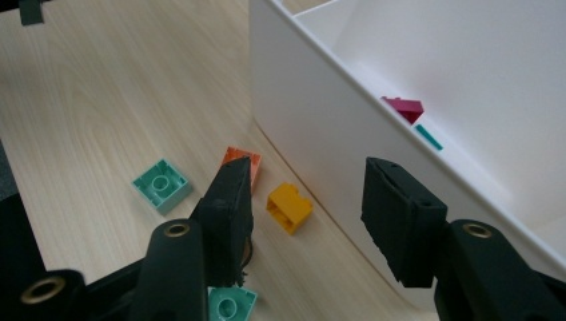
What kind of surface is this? A light wood-grain tabletop.
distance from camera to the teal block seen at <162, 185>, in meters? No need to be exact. 0.24 m from the camera.
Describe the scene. A black two-fingered gripper is held over a light wood-grain surface with teal, orange and yellow toy blocks on it. To the right is a white open box with a dark pink block and a teal piece visible inside.
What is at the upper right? A white open box.
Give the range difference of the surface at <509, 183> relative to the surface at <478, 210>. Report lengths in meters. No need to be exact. It's 0.16 m deeper.
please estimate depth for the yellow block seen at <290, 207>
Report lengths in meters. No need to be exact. About 0.22 m.
